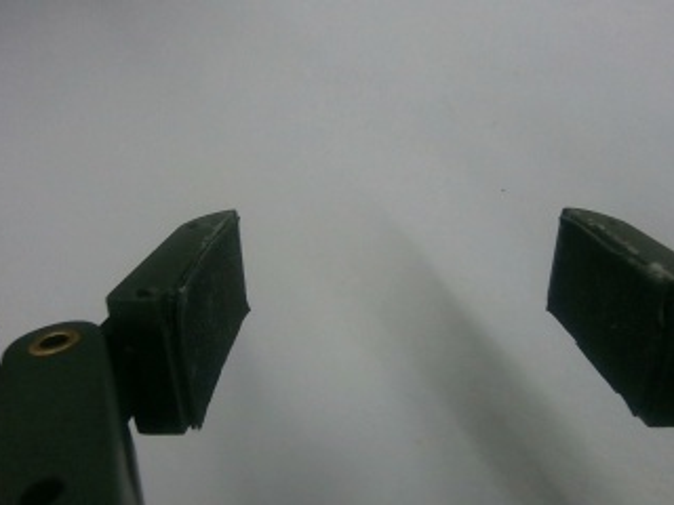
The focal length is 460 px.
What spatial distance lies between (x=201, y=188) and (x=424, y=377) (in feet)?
0.403

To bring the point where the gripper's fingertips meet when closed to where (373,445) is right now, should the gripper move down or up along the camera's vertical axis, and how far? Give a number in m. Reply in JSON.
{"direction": "down", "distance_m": 0.051}

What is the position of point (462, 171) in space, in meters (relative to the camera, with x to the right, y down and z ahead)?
(0.048, -0.031, 0.174)

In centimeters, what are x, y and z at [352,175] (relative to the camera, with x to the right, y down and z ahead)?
(0.7, -3.1, 18.5)

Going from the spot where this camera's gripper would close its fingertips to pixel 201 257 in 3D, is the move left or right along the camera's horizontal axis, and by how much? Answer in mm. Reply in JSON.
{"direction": "left", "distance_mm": 40}

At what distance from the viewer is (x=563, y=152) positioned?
16.7 cm

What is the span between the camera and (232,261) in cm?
9.9

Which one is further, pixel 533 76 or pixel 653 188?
pixel 533 76

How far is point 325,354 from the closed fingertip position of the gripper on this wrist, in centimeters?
5.3

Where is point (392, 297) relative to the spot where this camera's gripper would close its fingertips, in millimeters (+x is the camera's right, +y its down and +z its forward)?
(3, 9, 45)

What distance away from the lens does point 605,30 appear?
0.625 ft

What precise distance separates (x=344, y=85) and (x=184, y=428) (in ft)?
0.566

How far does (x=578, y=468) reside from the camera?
11.9 centimetres

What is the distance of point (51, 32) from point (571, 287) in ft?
1.063

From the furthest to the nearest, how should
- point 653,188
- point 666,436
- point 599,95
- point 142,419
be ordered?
1. point 599,95
2. point 653,188
3. point 666,436
4. point 142,419

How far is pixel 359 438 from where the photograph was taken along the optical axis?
5.39 inches

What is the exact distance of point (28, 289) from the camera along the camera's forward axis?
7.70 inches

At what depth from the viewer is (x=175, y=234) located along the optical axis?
0.092m

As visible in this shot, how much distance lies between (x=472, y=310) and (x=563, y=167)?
0.218ft

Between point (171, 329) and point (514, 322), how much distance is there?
0.355ft

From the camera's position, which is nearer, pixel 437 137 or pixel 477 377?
pixel 477 377

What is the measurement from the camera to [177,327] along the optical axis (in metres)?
0.072

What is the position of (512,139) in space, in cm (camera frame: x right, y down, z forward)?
(6.9, -4.4, 17.5)

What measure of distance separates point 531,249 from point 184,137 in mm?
160

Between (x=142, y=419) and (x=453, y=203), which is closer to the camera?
(x=142, y=419)

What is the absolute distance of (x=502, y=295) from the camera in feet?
0.483

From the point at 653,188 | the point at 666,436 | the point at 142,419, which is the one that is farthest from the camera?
the point at 653,188
